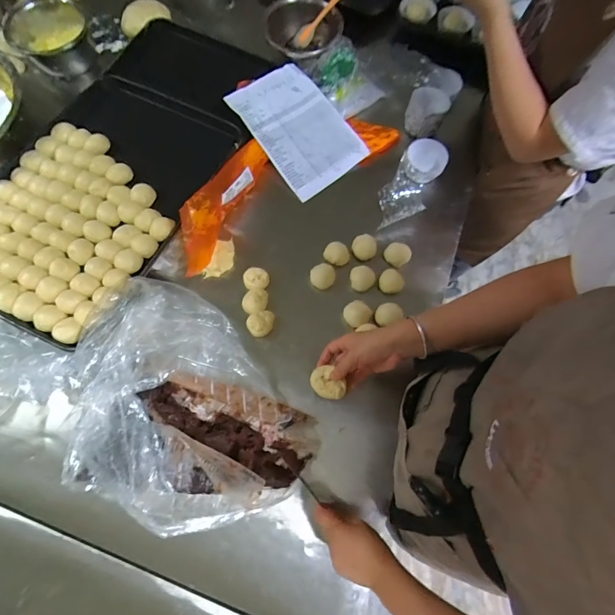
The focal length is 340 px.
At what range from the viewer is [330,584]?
1.875ft

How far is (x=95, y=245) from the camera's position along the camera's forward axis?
2.238ft

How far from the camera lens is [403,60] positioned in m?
0.810

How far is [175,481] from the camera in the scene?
55.7 centimetres

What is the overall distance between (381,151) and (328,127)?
14.7 centimetres

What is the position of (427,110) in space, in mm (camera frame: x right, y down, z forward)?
(291, -478, 819)

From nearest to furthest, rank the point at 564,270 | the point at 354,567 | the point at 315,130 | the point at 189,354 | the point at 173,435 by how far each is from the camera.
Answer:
1. the point at 564,270
2. the point at 354,567
3. the point at 173,435
4. the point at 189,354
5. the point at 315,130

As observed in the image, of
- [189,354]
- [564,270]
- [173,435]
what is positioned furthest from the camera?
[189,354]

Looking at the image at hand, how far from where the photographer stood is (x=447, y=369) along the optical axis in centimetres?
48.7

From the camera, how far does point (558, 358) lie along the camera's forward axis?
263 millimetres

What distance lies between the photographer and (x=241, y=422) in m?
0.626

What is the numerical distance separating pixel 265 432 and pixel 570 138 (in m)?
0.700

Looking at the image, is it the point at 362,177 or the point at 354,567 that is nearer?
the point at 354,567

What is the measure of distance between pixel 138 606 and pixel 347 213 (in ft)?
2.845

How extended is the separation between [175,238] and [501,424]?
650 mm

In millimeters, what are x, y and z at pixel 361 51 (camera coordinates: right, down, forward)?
(134, -632, 830)

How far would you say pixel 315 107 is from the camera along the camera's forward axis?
819 mm

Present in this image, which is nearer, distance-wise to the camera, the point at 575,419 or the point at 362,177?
the point at 575,419

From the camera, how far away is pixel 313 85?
825 mm

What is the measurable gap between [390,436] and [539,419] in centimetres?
42.8

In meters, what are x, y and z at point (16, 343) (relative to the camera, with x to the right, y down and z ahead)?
(-0.513, 0.064, 0.598)

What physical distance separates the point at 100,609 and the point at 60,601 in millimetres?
67
